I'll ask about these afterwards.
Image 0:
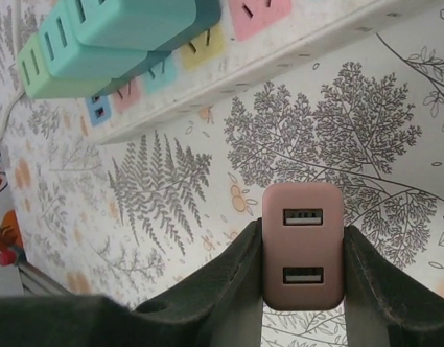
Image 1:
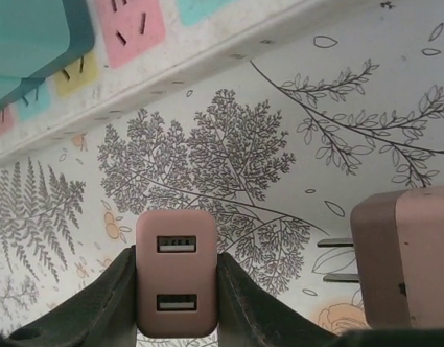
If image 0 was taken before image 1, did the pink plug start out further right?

yes

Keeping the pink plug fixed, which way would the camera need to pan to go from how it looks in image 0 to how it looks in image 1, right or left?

right

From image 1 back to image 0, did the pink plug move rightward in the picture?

yes

